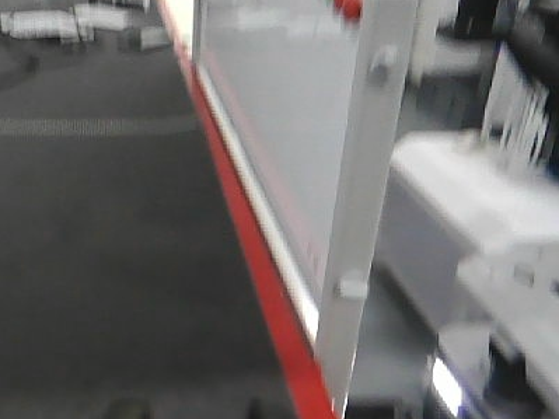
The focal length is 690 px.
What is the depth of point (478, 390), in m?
1.300
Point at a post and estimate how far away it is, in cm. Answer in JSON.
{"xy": [362, 201], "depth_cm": 56.4}
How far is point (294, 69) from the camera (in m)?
0.758
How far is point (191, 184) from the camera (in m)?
1.016
